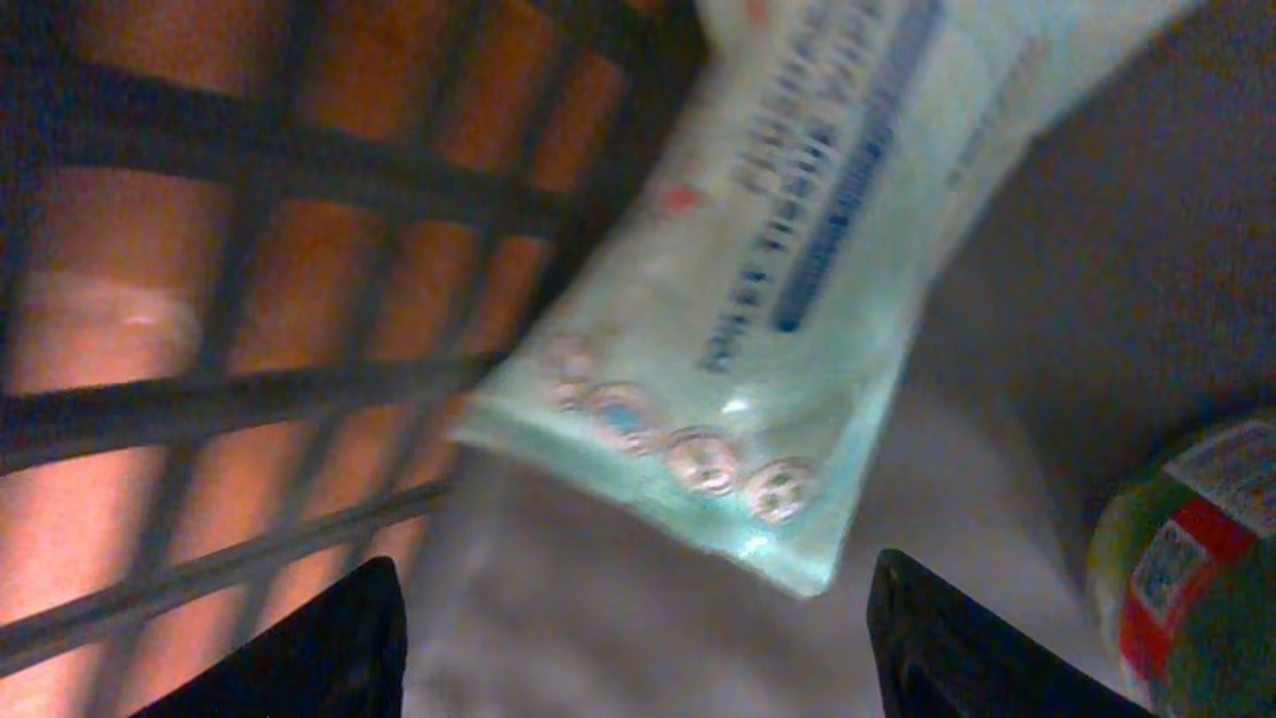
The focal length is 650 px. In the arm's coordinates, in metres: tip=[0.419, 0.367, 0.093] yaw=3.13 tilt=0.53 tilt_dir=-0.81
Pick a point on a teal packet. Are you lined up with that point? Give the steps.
Teal packet: at (692, 387)
Where the gripper would land: (689, 531)
Gap right in the picture: about 0.004 m
Gap up in the picture: about 0.028 m
Picture right, in the arm's axes = (cos(yaw), sin(yaw)) = (cos(3.13), sin(3.13)) = (-1.000, 0.012)
Picture up, in the arm's axes = (-sin(yaw), cos(yaw)) = (-0.012, -1.000)
Move = gap right * picture right + gap up * picture up = 0.004 * (-1.000, 0.012) + 0.028 * (-0.012, -1.000) = (-0.004, -0.028) m
New position = tip + move = (0.419, 0.367) + (-0.004, -0.028) = (0.415, 0.339) m
Distance to move = sqrt((-0.004)^2 + (-0.028)^2) = 0.028 m
Lined up (within 0.02 m)? 0.028 >= 0.02, so no
